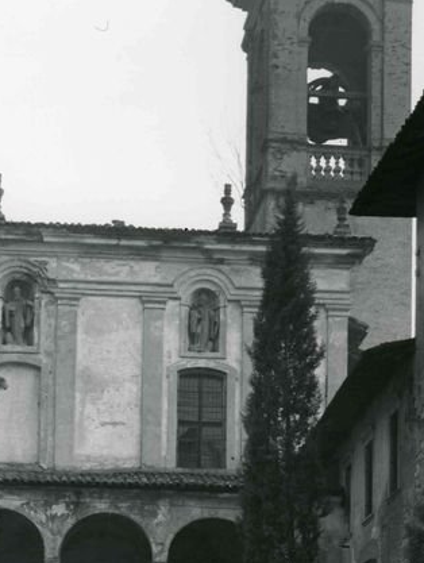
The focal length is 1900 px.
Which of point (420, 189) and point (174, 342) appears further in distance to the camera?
point (174, 342)

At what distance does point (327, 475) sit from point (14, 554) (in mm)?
10074

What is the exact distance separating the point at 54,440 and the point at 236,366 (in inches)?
168

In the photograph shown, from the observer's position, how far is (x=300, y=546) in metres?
29.7

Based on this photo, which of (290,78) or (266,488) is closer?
(266,488)

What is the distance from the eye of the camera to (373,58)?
151 feet

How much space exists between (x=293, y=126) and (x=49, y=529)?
40.3 ft

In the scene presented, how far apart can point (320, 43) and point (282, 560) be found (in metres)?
21.1

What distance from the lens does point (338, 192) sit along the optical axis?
1762 inches

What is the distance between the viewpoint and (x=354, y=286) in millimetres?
44267

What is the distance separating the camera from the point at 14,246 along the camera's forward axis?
4106 cm

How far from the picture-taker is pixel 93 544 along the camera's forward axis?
40.1 metres

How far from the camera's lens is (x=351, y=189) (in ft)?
147

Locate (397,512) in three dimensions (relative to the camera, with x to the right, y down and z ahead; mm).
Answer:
(2833, 3523, 28994)

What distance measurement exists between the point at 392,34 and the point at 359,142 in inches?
109

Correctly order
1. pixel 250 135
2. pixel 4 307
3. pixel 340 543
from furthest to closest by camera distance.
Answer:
pixel 250 135
pixel 4 307
pixel 340 543

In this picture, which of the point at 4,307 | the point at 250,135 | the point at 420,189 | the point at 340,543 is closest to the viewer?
the point at 420,189

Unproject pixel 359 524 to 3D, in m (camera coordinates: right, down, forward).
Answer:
(2.56, 4.21, 32.90)

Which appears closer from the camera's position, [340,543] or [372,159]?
[340,543]

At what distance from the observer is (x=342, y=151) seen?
1787 inches

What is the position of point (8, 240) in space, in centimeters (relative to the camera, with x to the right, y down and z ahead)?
(-437, -87, 4093)

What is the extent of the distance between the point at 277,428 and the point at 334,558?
5.55m

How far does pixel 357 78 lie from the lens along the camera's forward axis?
47.0m
